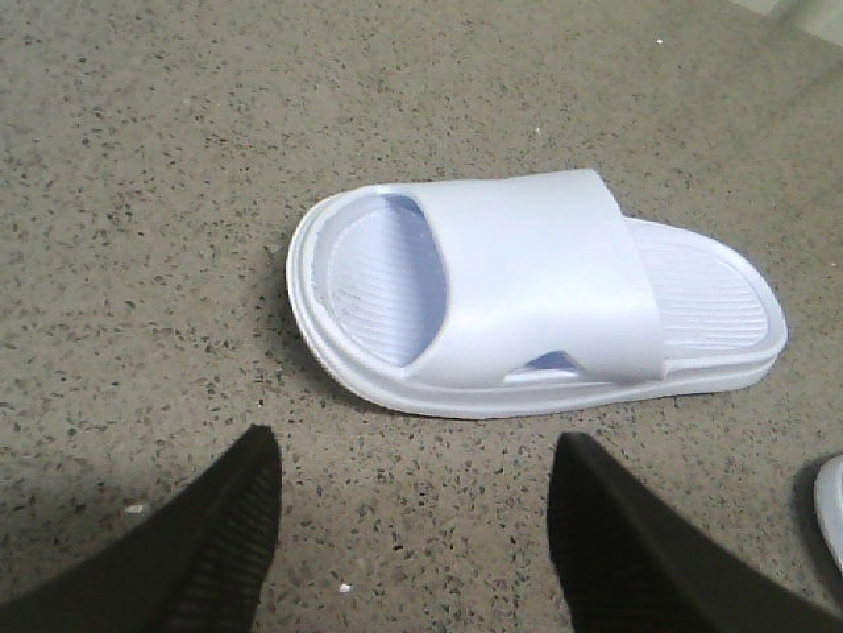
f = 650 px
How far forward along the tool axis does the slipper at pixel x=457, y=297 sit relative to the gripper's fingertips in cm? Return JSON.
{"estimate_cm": 10}
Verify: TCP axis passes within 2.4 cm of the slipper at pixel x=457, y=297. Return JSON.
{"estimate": true}
